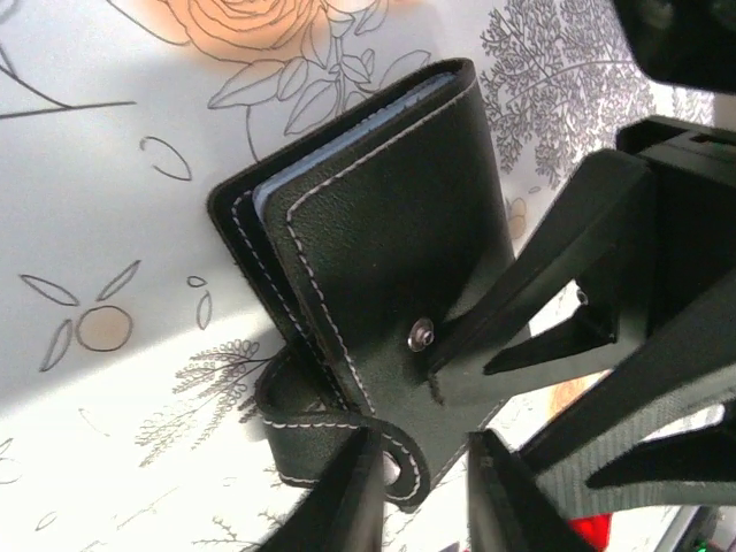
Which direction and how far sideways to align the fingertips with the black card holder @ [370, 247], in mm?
12 mm left
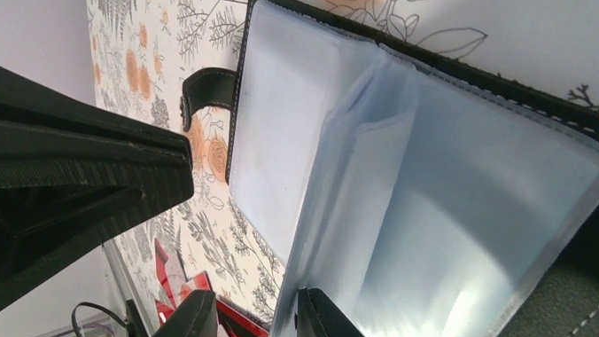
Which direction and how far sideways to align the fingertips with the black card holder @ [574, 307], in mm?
69 mm right
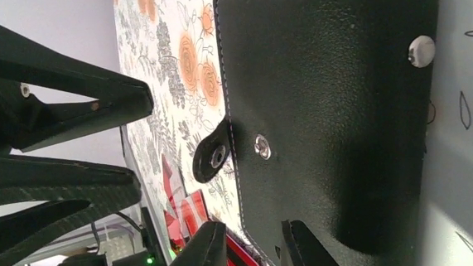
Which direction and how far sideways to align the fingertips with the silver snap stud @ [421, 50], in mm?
33 mm right
